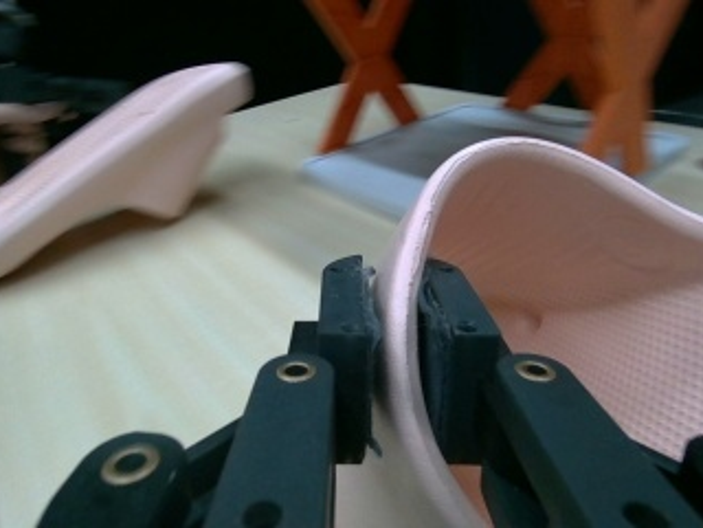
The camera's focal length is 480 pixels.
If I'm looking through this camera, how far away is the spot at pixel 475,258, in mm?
170 mm
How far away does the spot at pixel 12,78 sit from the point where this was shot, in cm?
39.8 cm
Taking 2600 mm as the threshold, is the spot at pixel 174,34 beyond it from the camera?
No
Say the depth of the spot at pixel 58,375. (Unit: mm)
246 mm
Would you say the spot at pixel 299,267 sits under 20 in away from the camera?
Yes
